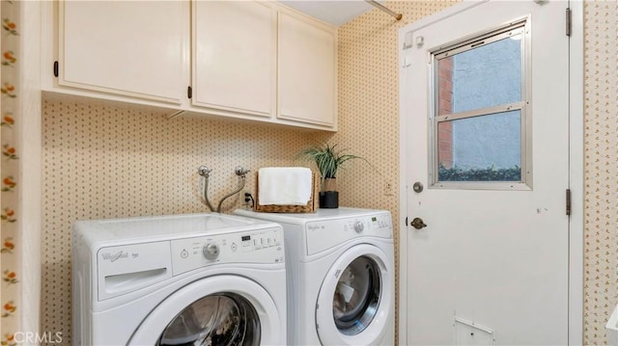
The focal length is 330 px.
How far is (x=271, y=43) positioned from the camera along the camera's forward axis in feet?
6.45

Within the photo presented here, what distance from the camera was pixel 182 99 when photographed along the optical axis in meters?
1.63

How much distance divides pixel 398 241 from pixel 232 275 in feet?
3.61

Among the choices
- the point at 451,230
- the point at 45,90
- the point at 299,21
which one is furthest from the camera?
the point at 299,21

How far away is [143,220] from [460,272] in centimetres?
159

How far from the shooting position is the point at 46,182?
4.98 ft

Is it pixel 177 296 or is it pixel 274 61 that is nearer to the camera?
pixel 177 296

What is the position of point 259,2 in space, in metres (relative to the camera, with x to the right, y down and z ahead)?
(-0.29, -1.00, 1.91)

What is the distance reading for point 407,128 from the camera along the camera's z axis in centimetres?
189

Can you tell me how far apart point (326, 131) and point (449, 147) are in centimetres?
94

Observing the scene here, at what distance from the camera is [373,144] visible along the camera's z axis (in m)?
2.11

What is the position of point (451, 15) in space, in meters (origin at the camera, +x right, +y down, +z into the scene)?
(0.75, -0.83, 1.71)

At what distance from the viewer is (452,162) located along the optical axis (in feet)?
5.62

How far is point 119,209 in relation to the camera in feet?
5.62

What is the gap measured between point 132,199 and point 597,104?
216 centimetres

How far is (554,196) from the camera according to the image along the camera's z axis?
1.35 metres

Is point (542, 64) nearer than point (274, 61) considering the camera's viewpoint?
Yes

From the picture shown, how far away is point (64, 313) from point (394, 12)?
7.92 feet

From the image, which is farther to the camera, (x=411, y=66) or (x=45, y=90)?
(x=411, y=66)

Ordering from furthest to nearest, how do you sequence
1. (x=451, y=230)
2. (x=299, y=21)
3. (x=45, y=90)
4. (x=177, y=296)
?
1. (x=299, y=21)
2. (x=451, y=230)
3. (x=45, y=90)
4. (x=177, y=296)

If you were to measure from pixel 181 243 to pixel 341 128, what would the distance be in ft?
4.96

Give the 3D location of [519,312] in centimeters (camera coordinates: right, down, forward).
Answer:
(94, 62, 145)

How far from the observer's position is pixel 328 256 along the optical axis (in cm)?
152
